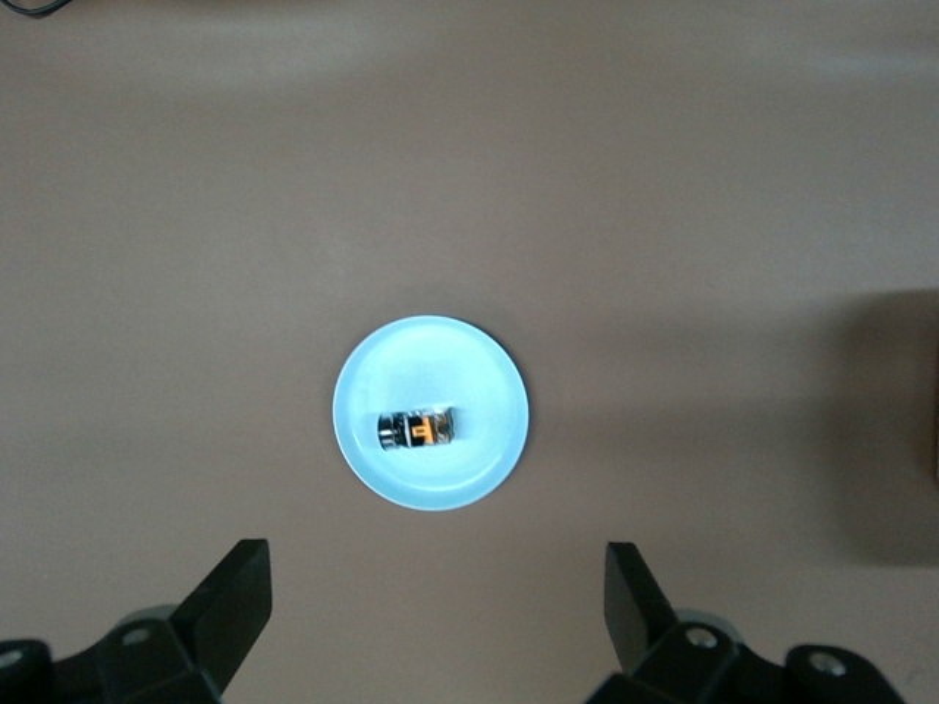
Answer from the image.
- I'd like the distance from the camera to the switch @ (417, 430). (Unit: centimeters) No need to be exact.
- 52cm
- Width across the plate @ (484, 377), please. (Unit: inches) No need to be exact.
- 7in
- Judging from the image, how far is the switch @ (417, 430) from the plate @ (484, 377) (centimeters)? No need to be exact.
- 8cm
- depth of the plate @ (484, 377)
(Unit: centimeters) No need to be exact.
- 54cm
